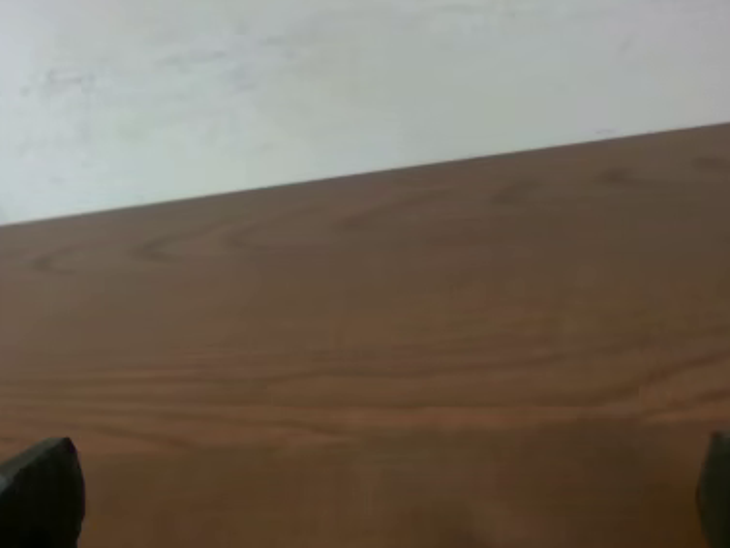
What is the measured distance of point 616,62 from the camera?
1.722ft

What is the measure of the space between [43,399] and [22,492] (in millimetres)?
373

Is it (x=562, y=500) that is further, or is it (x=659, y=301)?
(x=659, y=301)

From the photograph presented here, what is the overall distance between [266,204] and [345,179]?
0.263 feet

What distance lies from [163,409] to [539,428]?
0.722 feet

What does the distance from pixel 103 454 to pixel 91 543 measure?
0.198 feet

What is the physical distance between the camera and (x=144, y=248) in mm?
576

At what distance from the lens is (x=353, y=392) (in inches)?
14.24

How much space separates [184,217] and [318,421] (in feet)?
1.10

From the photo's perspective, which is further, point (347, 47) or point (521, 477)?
point (347, 47)

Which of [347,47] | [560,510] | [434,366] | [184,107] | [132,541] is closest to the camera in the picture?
[560,510]

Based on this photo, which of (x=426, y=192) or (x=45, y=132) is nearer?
(x=426, y=192)

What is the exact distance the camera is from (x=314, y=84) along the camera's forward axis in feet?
1.85

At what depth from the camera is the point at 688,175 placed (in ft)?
1.58

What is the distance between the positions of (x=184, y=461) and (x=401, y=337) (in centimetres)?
14.4

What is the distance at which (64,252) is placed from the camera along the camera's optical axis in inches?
23.83

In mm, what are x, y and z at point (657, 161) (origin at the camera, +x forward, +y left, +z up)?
(512, -244, 94)

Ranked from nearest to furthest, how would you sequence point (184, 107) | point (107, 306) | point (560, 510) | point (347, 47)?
point (560, 510) → point (107, 306) → point (347, 47) → point (184, 107)

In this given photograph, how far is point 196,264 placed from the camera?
0.53 meters

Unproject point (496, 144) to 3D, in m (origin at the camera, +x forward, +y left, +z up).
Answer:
(0.574, -0.122, 0.120)

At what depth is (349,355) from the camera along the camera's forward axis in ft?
1.28

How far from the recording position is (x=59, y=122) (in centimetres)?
62.2

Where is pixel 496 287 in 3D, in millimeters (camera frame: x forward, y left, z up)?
(416, -88, -9)
